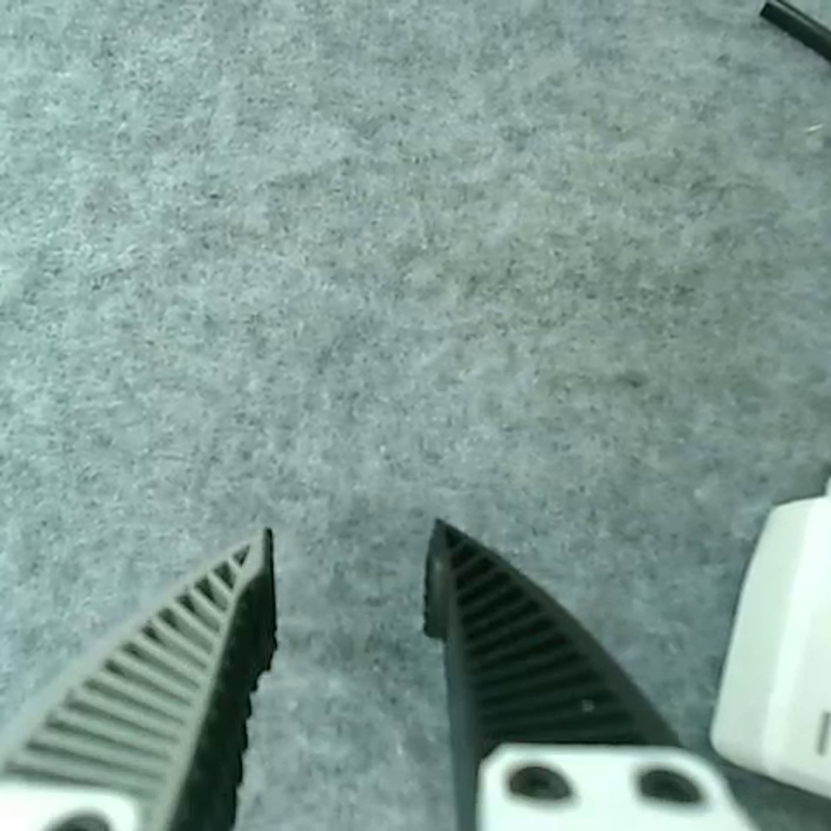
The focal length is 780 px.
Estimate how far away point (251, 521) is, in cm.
15.9
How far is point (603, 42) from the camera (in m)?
0.185
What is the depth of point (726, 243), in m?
0.170
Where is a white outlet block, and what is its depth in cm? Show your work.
Location: (826, 665)
Endpoints: (811, 499), (811, 792)
Apparent span = 792 - 499 = 293 px
Real span ≈ 4.8 cm
Distance = focal length · real span / apparent span = 780 · 4.8 / 293 = 12.8 cm
